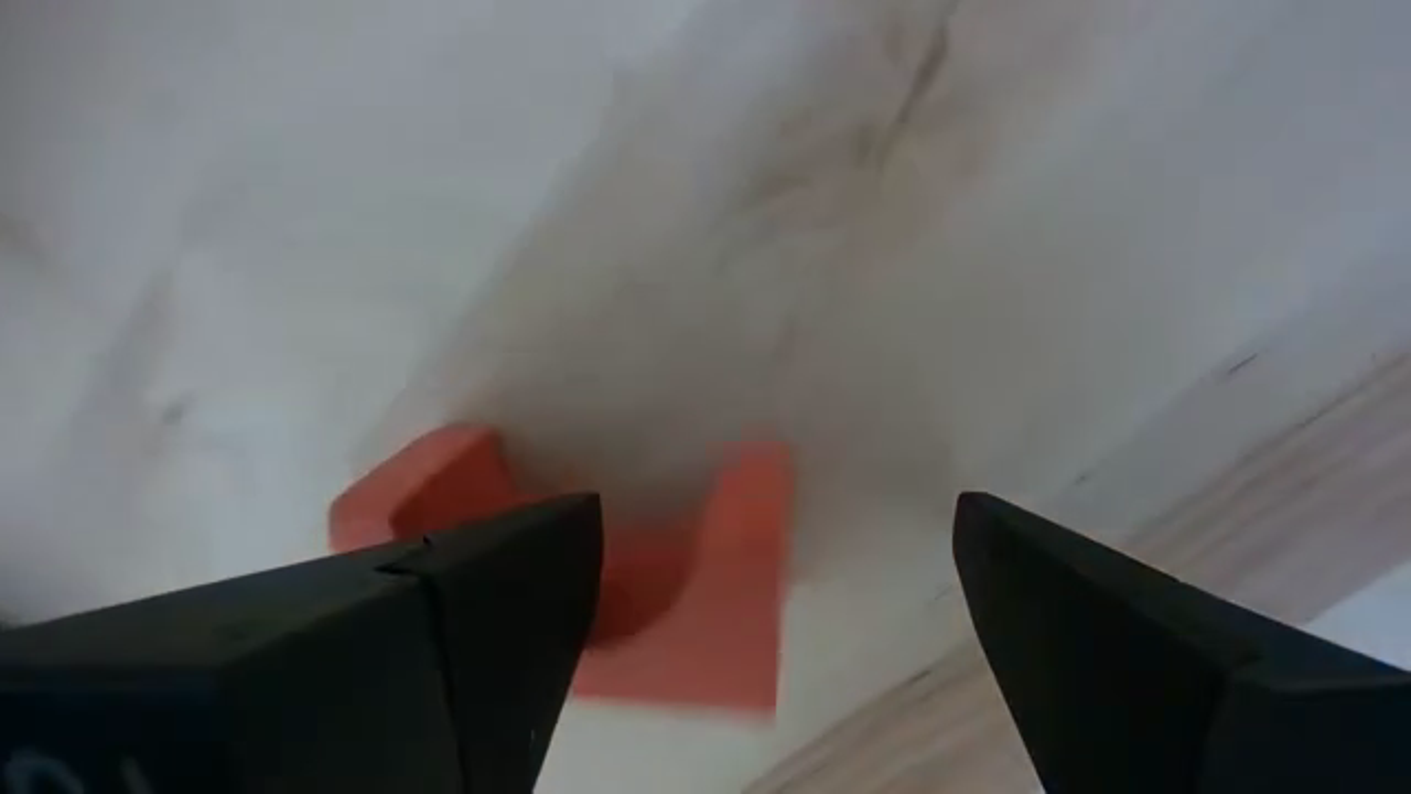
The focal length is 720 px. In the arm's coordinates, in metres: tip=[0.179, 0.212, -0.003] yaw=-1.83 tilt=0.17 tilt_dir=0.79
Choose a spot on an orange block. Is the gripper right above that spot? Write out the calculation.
Orange block: pixel (684, 642)
Where the gripper would land: (779, 528)
Offset right in the picture ≈ -0.012 m
Offset up in the picture ≈ -0.013 m
Picture right, in the arm's axes = (cos(yaw), sin(yaw)) = (cos(-1.83), sin(-1.83)) = (-0.256, -0.967)
Picture up, in the arm's axes = (-sin(yaw), cos(yaw)) = (0.967, -0.256)
Move = offset right * picture right + offset up * picture up = -0.012 * (-0.256, -0.967) + (-0.013) * (0.967, -0.256) = (-0.009, 0.015) m
New position = tip + move = (0.179, 0.212) + (-0.009, 0.015) = (0.170, 0.227) m
Distance to move = sqrt((-0.009)^2 + 0.015^2) = 0.017 m
Lined up (within 0.02 m)? 0.017 < 0.02, so yes
